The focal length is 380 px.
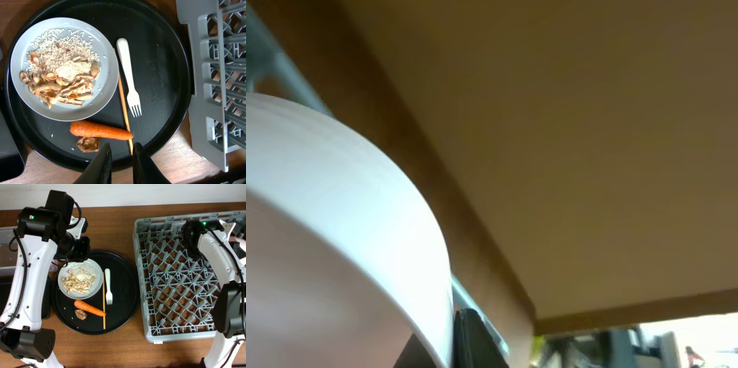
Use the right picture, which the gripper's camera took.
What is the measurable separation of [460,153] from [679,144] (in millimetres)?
277

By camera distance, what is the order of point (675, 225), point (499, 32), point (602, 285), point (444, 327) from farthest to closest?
point (602, 285), point (675, 225), point (499, 32), point (444, 327)

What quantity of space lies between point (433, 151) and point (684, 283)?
41.2cm

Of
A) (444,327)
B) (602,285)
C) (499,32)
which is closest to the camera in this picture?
(444,327)

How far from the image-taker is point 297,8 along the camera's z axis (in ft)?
1.309

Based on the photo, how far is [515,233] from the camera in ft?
1.974

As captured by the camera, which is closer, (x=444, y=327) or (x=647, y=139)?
(x=444, y=327)

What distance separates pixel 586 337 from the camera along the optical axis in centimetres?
204.7

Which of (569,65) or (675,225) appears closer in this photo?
(569,65)

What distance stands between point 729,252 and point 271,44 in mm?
582

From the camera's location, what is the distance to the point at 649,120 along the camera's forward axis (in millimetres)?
473

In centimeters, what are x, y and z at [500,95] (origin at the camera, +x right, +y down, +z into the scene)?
(0.9, -11.3, 49.1)

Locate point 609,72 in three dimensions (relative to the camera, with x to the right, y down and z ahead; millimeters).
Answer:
(132, -128, 452)

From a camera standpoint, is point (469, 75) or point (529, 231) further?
point (529, 231)

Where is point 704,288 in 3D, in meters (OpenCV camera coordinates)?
(0.304, 0.152, 0.582)

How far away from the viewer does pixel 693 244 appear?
547mm

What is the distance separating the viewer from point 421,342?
6.8 cm

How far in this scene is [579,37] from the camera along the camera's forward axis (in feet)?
1.438

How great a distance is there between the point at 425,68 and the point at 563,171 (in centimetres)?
23.0

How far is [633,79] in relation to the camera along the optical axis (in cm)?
45.2

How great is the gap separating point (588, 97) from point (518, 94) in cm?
8.2

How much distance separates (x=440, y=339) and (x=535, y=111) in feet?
1.459

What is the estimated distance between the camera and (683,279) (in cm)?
58.1
